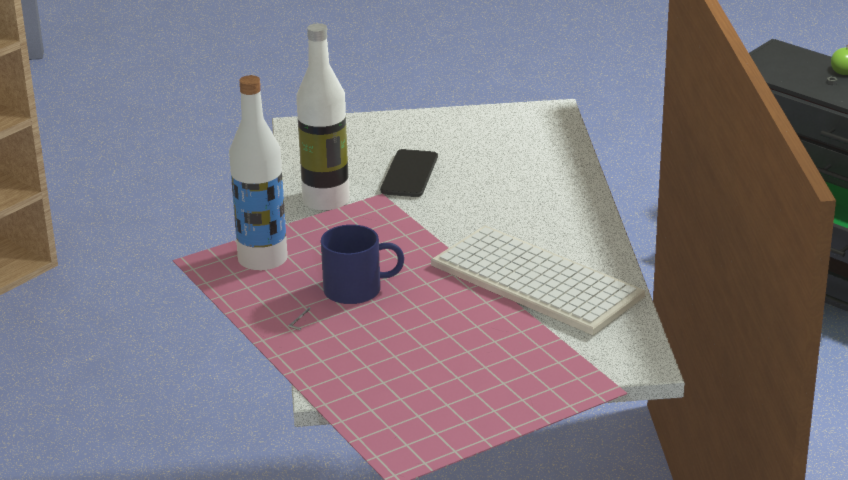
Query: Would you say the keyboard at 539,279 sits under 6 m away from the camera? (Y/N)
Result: Y
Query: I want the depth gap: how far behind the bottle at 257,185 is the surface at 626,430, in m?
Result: That's about 0.86 m.
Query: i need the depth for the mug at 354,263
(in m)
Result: 2.69 m or so.
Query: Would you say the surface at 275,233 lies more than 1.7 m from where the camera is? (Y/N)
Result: Y
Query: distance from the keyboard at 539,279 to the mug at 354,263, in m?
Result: I'd say 0.28 m.
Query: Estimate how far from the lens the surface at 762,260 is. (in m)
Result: Depth: 2.72 m.
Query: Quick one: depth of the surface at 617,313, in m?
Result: 2.68 m, roughly.
